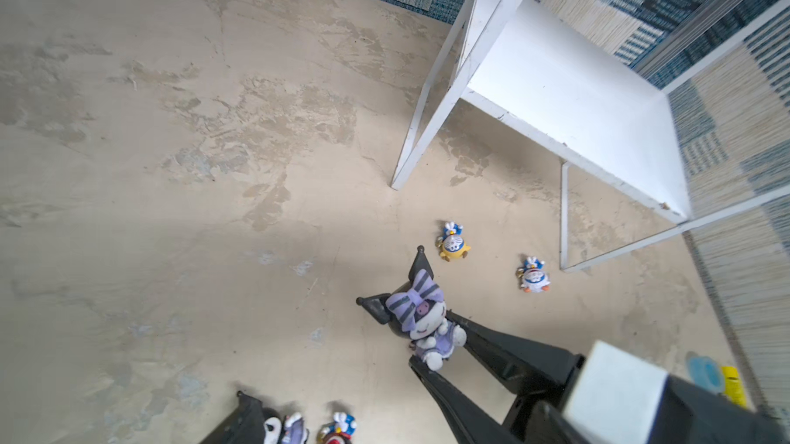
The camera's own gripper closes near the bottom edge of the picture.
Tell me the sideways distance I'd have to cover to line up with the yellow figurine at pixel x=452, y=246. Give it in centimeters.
Looks like 6.5 centimeters right.
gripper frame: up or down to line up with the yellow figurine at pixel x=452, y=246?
The gripper should go down.
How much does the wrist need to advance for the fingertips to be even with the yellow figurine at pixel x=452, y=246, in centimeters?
The yellow figurine at pixel x=452, y=246 is 26.5 centimeters ahead.
